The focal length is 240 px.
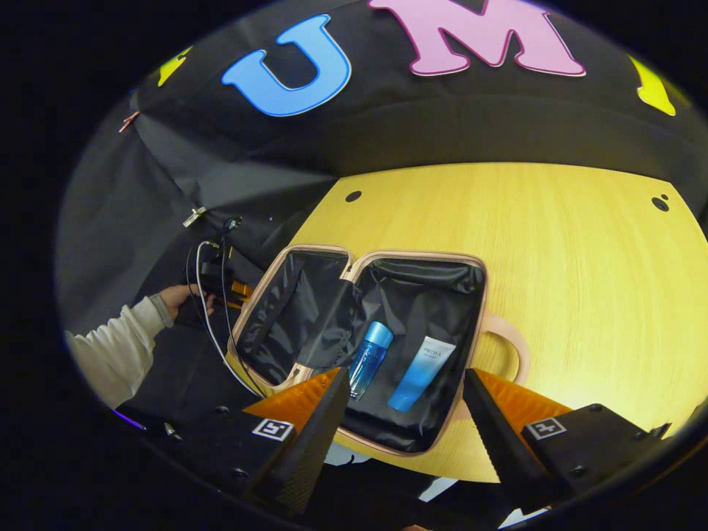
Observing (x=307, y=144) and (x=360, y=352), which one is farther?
(x=307, y=144)

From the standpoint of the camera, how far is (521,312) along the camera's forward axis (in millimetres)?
300

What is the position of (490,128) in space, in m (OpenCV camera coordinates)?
(0.292, -0.367, 0.390)

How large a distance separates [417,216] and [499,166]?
29.6cm

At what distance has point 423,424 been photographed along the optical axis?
23.7 cm

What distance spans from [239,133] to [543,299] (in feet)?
3.031

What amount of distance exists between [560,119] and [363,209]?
0.591 m

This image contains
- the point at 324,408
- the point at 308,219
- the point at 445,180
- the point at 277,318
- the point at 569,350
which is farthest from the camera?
the point at 308,219

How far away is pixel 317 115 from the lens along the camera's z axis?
19.35 inches

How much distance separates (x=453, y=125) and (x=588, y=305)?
51.3cm

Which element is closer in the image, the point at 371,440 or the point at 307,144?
the point at 371,440

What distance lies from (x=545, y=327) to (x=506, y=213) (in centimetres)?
29.0

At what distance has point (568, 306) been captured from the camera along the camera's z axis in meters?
0.254

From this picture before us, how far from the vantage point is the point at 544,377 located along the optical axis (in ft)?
0.712

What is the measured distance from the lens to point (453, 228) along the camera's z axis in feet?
1.526

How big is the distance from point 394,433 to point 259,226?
0.829 metres

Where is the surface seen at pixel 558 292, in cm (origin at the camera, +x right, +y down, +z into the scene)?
(33.1, 5.0, 27.8)

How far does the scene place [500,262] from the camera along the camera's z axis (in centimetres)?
37.1

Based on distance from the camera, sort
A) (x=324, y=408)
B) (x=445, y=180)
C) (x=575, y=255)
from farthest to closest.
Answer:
(x=445, y=180), (x=575, y=255), (x=324, y=408)

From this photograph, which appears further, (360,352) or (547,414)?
(360,352)

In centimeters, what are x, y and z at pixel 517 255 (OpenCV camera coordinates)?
(29.8, -2.3, 36.0)

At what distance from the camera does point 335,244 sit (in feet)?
2.038

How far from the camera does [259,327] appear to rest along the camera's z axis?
17.94 inches
